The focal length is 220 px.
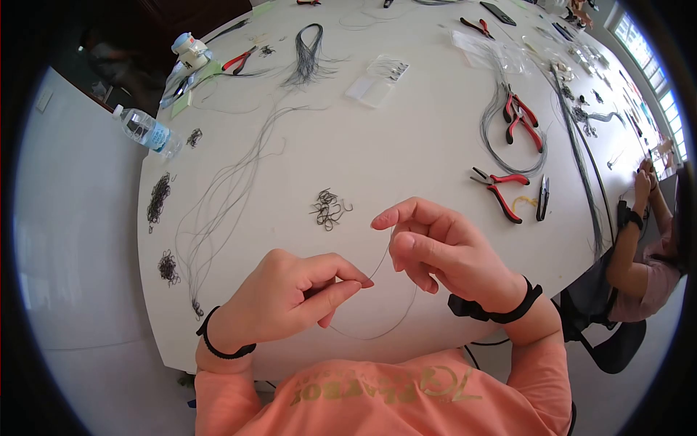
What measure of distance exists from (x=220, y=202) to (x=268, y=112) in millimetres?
195

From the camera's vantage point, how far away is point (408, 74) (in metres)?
0.36

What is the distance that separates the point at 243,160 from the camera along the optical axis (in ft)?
1.20

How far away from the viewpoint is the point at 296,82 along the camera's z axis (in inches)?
15.02

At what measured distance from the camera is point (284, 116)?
37.0 cm

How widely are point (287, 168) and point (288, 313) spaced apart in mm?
259

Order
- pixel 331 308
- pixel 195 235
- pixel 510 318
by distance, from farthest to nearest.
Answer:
pixel 195 235 > pixel 510 318 > pixel 331 308

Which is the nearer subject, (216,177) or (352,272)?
(352,272)

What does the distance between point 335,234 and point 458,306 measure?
0.663 ft

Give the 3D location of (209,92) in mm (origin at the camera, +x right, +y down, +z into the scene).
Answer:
(-379, -330, 426)

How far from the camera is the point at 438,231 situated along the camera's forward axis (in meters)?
0.19

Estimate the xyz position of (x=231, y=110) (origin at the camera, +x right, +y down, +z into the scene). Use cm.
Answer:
(-26.7, -23.5, 39.2)

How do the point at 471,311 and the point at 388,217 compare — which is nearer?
the point at 388,217

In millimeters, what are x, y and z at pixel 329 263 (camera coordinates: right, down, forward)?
(-19, 36, 170)

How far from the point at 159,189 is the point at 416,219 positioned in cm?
55.3

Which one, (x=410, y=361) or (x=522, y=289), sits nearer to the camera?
(x=522, y=289)

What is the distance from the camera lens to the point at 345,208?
33.6cm

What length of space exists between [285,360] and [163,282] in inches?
12.53

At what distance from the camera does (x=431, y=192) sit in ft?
1.05

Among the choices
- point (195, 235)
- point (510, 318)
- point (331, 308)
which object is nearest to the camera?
point (331, 308)

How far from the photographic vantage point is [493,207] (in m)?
0.31

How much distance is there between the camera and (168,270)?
33.5 cm

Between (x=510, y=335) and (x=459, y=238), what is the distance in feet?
0.71
